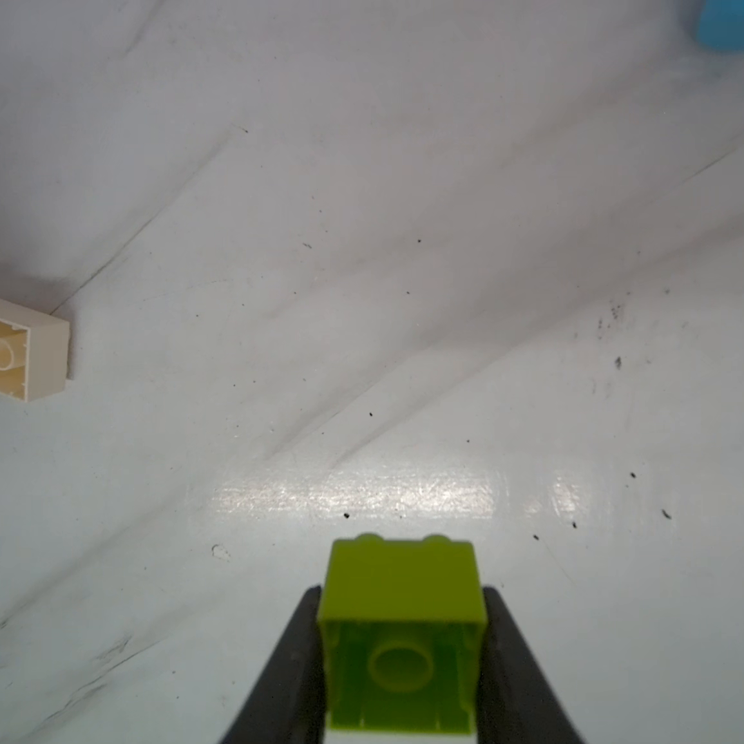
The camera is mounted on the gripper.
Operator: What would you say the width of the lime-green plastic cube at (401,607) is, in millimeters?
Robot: Roughly 30 mm
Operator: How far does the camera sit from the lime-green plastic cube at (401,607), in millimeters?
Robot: Roughly 82 mm
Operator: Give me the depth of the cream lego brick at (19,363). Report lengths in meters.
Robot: Roughly 0.180 m
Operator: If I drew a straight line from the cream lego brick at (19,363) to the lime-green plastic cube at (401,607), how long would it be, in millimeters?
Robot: Roughly 192 mm
